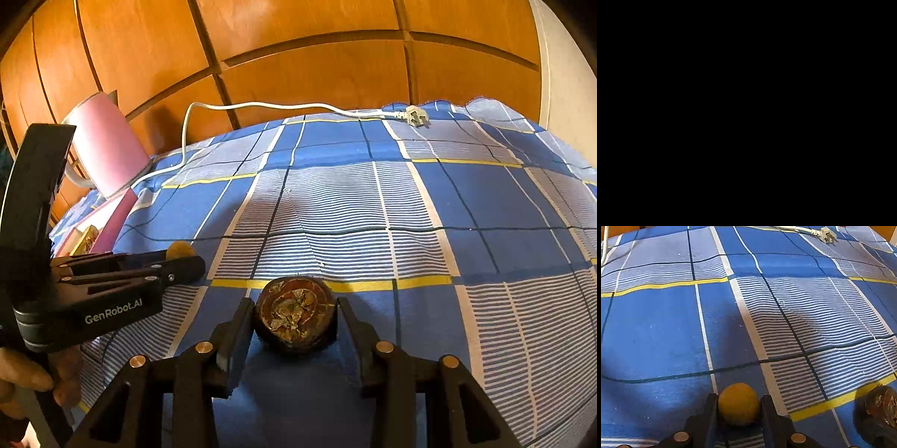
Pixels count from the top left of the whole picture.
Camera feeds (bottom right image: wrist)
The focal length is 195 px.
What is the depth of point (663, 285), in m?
0.19
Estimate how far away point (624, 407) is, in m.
0.10
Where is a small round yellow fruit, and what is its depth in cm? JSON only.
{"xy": [739, 403], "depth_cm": 10.4}
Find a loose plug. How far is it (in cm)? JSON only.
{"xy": [827, 236], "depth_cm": 30.0}
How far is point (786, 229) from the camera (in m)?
0.32
